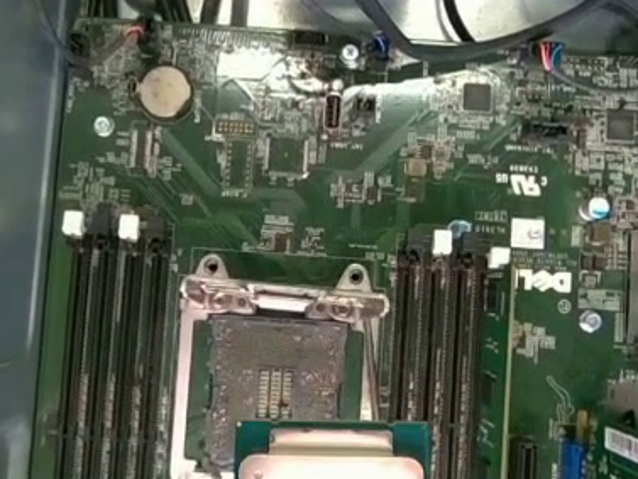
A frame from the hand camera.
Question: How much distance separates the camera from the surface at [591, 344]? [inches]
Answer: 10.4

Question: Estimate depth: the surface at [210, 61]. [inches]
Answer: 10.4

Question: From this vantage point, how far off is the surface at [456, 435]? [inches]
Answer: 10.1

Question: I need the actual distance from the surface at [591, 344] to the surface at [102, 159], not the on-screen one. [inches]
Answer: 8.0

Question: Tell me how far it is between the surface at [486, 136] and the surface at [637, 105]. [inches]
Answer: 2.5

